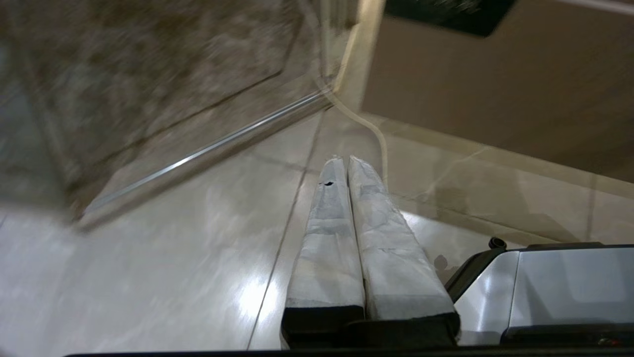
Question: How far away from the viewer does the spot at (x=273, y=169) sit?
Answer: 26.6 inches

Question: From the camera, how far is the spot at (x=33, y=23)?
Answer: 30.1 inches

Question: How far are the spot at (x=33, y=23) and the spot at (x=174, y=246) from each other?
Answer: 25.1 inches

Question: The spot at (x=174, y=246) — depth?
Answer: 25.3 inches

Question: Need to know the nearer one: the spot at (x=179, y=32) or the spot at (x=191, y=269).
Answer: the spot at (x=191, y=269)

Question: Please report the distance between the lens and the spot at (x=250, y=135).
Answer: 26.2 inches

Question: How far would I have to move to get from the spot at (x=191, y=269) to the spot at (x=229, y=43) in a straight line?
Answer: 19.5 inches

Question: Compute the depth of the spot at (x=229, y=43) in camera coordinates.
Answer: 28.8 inches

